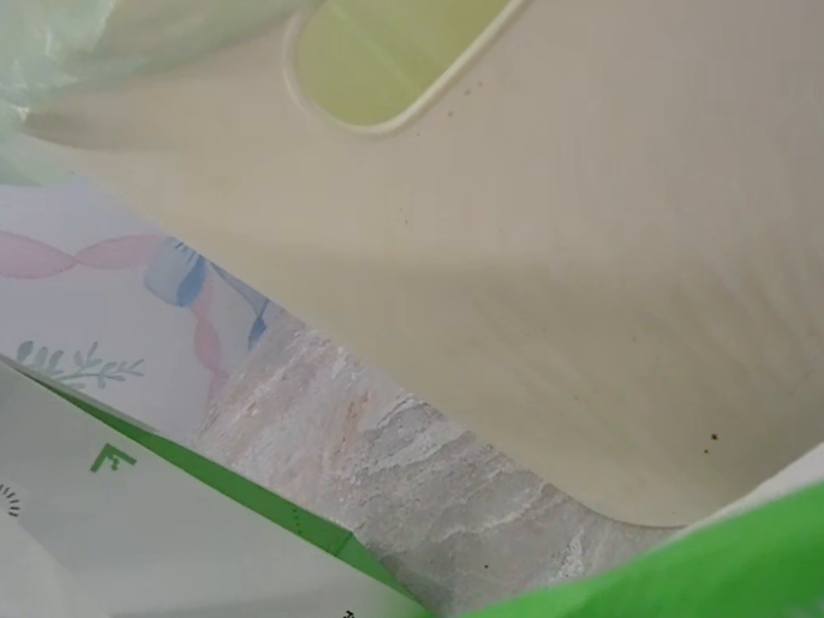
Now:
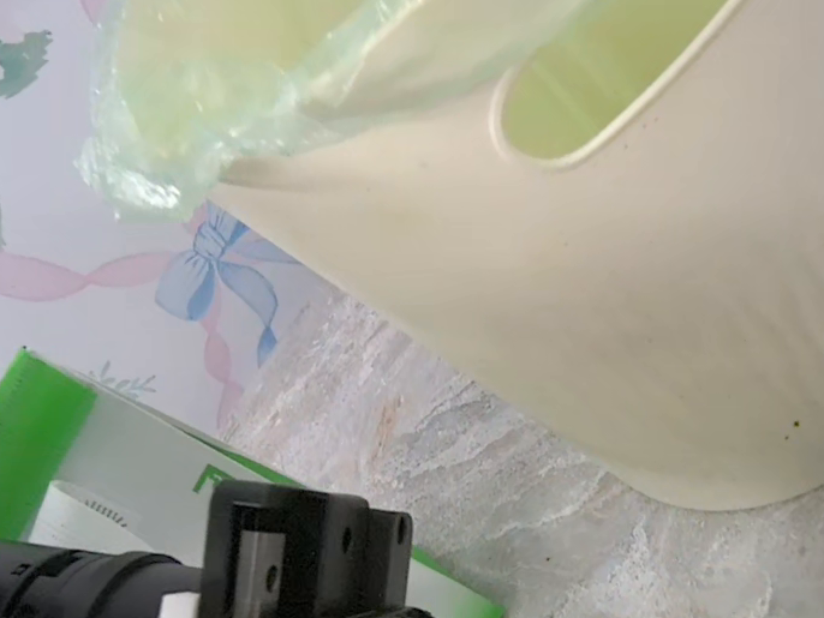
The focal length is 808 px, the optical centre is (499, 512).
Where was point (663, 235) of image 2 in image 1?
[517, 218]
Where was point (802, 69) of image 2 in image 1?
[660, 39]
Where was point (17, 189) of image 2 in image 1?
hidden
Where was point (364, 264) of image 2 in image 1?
[209, 237]
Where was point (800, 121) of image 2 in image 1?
[666, 99]
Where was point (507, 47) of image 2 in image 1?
out of view
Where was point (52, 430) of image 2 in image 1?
out of view
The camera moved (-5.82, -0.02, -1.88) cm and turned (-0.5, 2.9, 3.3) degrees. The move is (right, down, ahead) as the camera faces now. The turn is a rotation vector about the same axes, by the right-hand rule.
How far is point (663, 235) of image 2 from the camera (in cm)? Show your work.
Same point in image 1: (517, 218)
Lens distortion: small, but non-square pixels can throw off triangulation
Depth ~ 23.4 cm
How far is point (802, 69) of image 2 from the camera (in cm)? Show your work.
Same point in image 1: (660, 39)
Lens distortion: small, but non-square pixels can throw off triangulation
Depth ~ 21.5 cm
